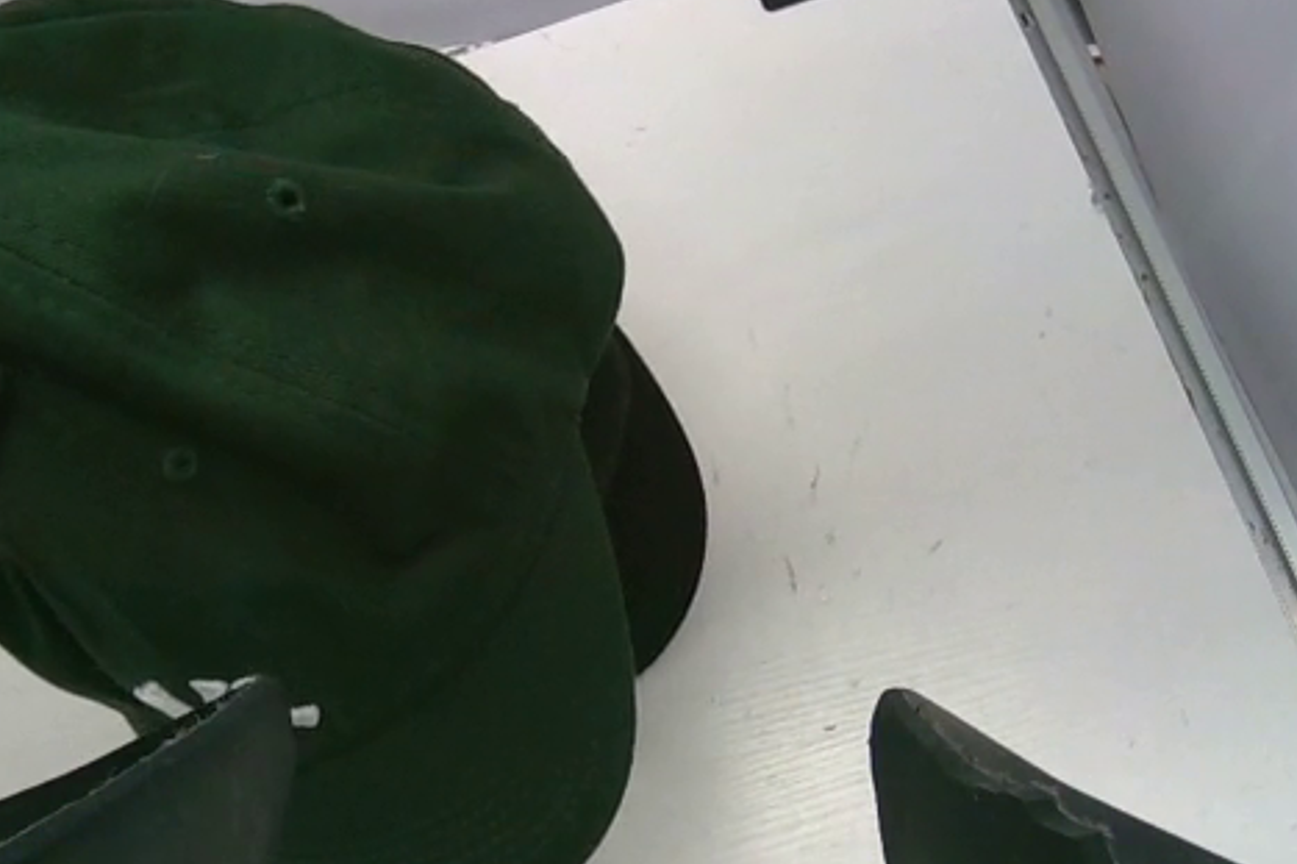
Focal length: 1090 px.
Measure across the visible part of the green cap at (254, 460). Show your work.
True size ≈ 15.7 cm
Opposite edges: (53, 680), (548, 143)
Size in the image = √((548 - 53)² + (680 - 143)²) = 730 px
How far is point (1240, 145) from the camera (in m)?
0.462
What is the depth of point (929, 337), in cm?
49.7
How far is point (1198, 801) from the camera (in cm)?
42.9
